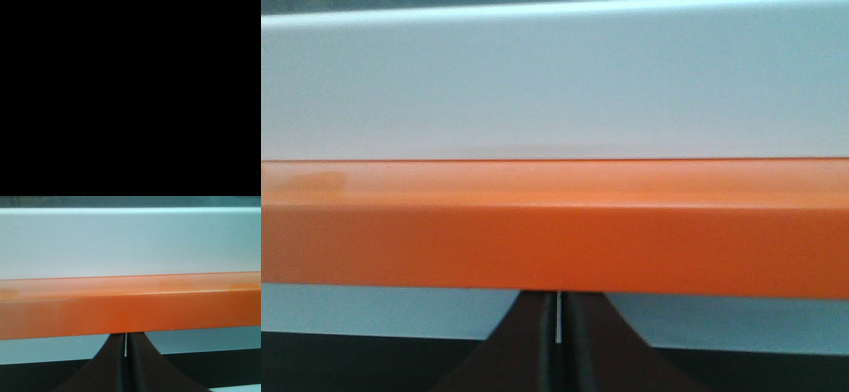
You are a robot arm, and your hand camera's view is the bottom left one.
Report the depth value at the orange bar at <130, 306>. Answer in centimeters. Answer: around 9.7 cm
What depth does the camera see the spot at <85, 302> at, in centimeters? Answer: around 9.6 cm
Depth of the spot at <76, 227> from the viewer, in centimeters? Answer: around 11.4 cm
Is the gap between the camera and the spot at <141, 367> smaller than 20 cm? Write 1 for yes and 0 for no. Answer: 1
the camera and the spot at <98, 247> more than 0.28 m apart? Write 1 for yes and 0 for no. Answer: 0
